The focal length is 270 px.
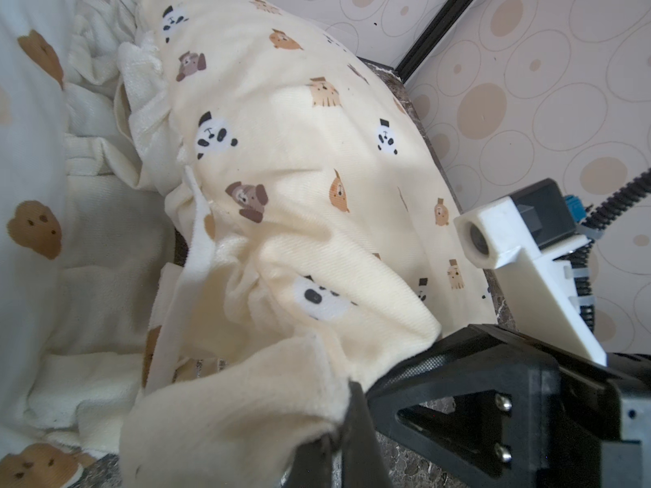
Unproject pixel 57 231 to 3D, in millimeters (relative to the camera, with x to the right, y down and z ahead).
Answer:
(-183, -8, 194)

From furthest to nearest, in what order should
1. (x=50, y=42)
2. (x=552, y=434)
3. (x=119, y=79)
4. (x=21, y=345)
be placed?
(x=119, y=79)
(x=50, y=42)
(x=21, y=345)
(x=552, y=434)

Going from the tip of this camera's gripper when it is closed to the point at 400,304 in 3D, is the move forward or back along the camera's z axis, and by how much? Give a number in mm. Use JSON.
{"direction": "forward", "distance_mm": 39}

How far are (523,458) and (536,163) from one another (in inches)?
22.40

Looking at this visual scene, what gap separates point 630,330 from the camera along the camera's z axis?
449 millimetres

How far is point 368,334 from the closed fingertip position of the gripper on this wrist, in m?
0.032

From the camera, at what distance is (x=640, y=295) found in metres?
0.432

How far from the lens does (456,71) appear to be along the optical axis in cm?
61.0

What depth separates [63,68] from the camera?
23.8 cm

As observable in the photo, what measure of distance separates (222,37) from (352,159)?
0.140m

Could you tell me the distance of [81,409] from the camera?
171mm

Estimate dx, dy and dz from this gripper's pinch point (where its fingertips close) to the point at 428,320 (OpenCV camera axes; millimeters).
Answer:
(49, -14, 41)

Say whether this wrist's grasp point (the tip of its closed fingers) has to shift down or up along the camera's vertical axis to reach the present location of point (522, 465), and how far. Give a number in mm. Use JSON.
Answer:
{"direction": "down", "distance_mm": 37}

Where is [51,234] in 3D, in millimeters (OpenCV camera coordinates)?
(-182, -6, 189)

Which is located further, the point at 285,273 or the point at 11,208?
the point at 11,208

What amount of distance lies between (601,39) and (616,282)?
37.6 centimetres

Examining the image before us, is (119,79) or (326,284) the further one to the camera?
(119,79)

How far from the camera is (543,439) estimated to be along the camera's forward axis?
4.38 inches

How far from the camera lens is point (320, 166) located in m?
0.190

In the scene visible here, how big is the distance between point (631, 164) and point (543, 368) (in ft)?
1.727

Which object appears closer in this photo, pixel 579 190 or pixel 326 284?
pixel 326 284

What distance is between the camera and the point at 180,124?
19.4cm

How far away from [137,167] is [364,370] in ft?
0.841

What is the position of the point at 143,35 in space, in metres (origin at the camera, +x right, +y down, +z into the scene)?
(-0.156, -0.168, 0.240)

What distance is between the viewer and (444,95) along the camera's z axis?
641 mm

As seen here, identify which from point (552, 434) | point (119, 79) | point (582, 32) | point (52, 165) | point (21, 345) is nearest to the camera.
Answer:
point (552, 434)
